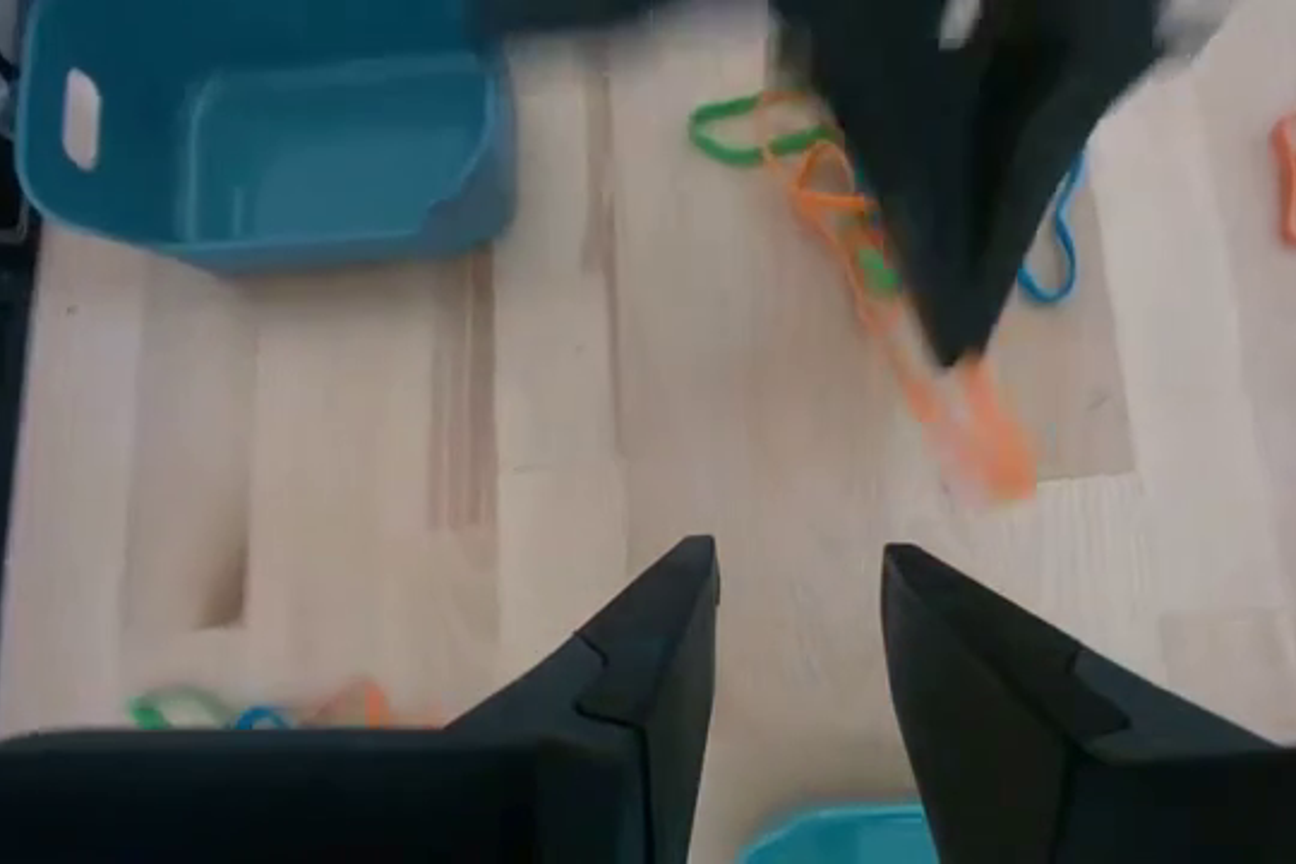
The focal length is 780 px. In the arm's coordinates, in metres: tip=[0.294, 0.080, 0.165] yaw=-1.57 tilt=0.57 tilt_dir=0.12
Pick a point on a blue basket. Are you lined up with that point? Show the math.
Blue basket: at (306, 147)
Where the gripper would land: (798, 585)
Offset right in the picture: about -0.195 m
Offset up in the picture: about 0.173 m
Picture right, in the arm's axes = (cos(yaw), sin(yaw)) = (cos(-1.57), sin(-1.57)) = (0.001, -1.000)
Picture up, in the arm's axes = (-sin(yaw), cos(yaw)) = (1.000, 0.001)
Move = offset right * picture right + offset up * picture up = -0.195 * (0.001, -1.000) + 0.173 * (1.000, 0.001) = (0.173, 0.195) m
Target = tip + move = (0.294, 0.080) + (0.173, 0.195) = (0.467, 0.275) m
Distance to move = sqrt(0.173^2 + 0.195^2) = 0.261 m
Lined up (within 0.02 m)? 0.261 >= 0.02, so no
